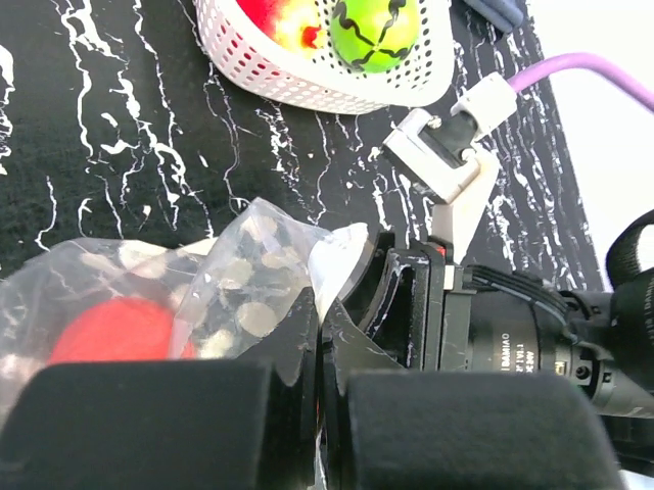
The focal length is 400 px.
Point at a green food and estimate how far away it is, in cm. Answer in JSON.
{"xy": [373, 33], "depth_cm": 34.5}
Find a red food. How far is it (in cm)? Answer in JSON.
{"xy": [124, 329], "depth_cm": 23.5}
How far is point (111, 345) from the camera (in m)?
0.231
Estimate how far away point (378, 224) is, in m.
0.408
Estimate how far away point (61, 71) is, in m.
0.264
